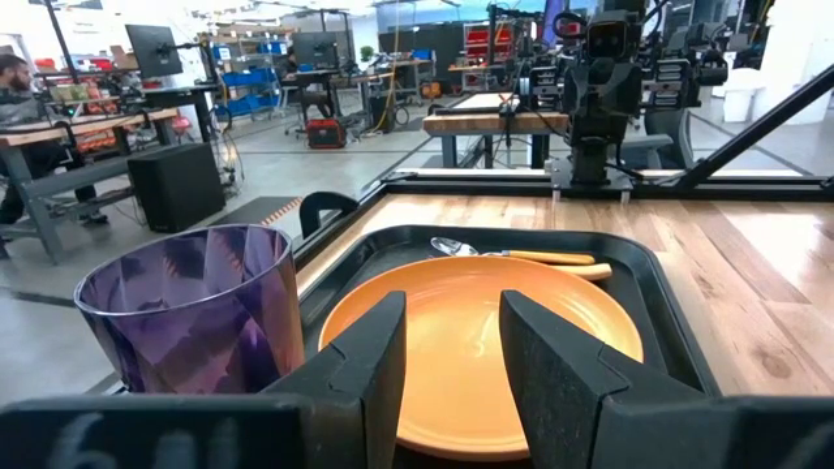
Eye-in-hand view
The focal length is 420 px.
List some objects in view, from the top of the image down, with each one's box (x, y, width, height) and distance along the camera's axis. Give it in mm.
1. computer monitor: [125, 25, 57, 53], 3496 mm
2. computer monitor: [293, 33, 46, 36], 5693 mm
3. blue storage bin: [250, 68, 26, 15], 5855 mm
4. white trash bin: [723, 69, 39, 53], 5276 mm
5. blue storage bin: [222, 72, 33, 14], 5618 mm
6. blue storage bin: [228, 95, 33, 21], 5930 mm
7. wooden workbench: [0, 108, 177, 39], 2862 mm
8. red toolbox: [306, 119, 41, 30], 5878 mm
9. black speaker box: [128, 143, 97, 90], 3174 mm
10. wooden workbench: [297, 194, 537, 201], 436 mm
11. purple plastic cup: [74, 225, 230, 168], 164 mm
12. black tray: [301, 225, 418, 243], 447 mm
13. spoon with yellow handle: [430, 237, 182, 43], 484 mm
14. orange plate: [319, 257, 323, 204], 302 mm

